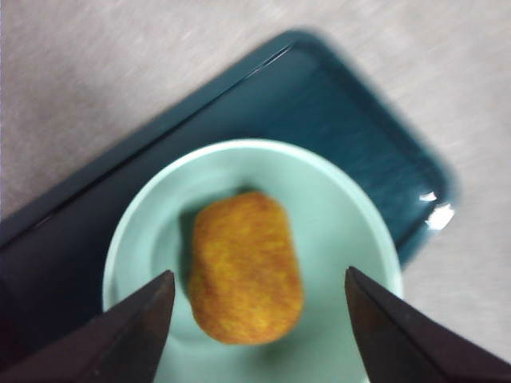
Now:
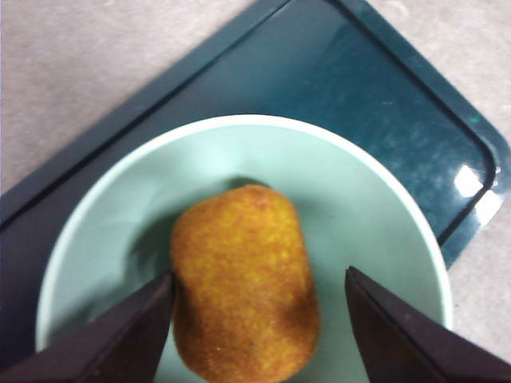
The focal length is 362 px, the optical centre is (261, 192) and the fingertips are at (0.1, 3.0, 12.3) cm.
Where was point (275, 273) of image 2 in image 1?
[273, 255]
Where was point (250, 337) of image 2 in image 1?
[253, 302]
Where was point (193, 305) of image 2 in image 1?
[211, 276]
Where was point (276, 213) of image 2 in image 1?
[275, 212]
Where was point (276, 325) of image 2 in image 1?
[273, 295]
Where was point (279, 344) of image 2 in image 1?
[274, 309]
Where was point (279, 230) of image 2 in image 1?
[276, 224]
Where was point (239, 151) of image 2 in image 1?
[245, 166]
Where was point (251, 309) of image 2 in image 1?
[254, 281]
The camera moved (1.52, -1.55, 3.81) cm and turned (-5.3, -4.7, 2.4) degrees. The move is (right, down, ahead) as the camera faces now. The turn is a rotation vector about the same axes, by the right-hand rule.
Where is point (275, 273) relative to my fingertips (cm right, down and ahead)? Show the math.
Match in image 1: (273, 255)
Lens distortion: small
Without the rotation = (273, 255) rotated by (5.3, 4.7, -2.4) degrees = (304, 220)
Shift in y = 220 - 273 = -53 px
Pixels from centre = 220 - 192 = 28 px
Depth = (focal length * move down - pixels from centre * move ahead) / shift = (362 * (-1.55) - 28 * 3.81) / (-53) = (-561.1 - 106.68) / (-53) = -667.78 / (-53) = 12.6 cm
Right of the camera = (x - centre x) * depth / focal length = (275 - 261) * 12.6 / 362 = 0.5 cm
Down from the camera = (y - centre y) * depth / focal length = (273 - 192) * 12.6 / 362 = 2.8 cm
From the fingertips = (right, down, depth) - fingertips = (0.5, 2.8, 12.6) - (0.1, 3.0, 12.3) = (0.4, -0.2, 0.3) cm
Between the fingers? yes
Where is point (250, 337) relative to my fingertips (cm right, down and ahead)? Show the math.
Match in image 1: (253, 302)
Lens distortion: small
Without the rotation = (253, 302) rotated by (5.3, 4.7, -2.4) degrees = (286, 266)
Shift in y = 266 - 337 = -71 px
Pixels from centre = 266 - 192 = 74 px
Depth = (focal length * move down - pixels from centre * move ahead) / shift = (362 * (-1.55) - 74 * 3.81) / (-71) = (-561.1 - 281.94) / (-71) = -843.04 / (-71) = 11.9 cm
Right of the camera = (x - centre x) * depth / focal length = (250 - 261) * 11.9 / 362 = -0.4 cm
Down from the camera = (y - centre y) * depth / focal length = (337 - 192) * 11.9 / 362 = 4.8 cm
From the fingertips = (right, down, depth) - fingertips = (-0.4, 4.8, 11.9) - (0.1, 3.0, 12.3) = (-0.5, 1.8, -0.4) cm
Between the fingers? maybe
